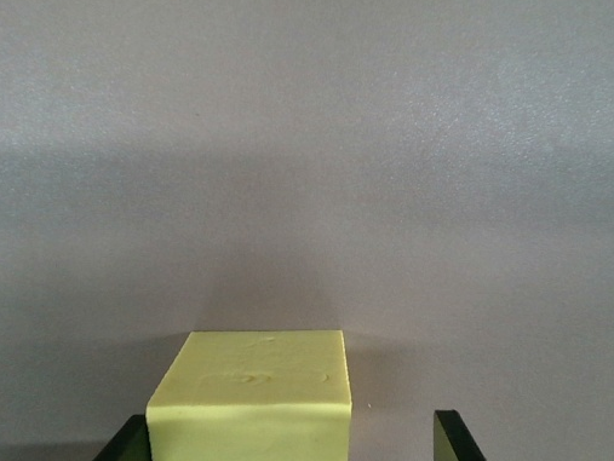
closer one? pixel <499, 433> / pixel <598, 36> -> Pixel <598, 36>
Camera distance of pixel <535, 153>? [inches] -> 7.1 in
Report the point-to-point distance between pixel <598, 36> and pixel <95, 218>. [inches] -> 8.0 in
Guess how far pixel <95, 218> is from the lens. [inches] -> 7.3 in
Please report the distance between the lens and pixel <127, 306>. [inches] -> 7.5 in
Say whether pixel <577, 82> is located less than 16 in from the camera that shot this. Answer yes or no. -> Yes
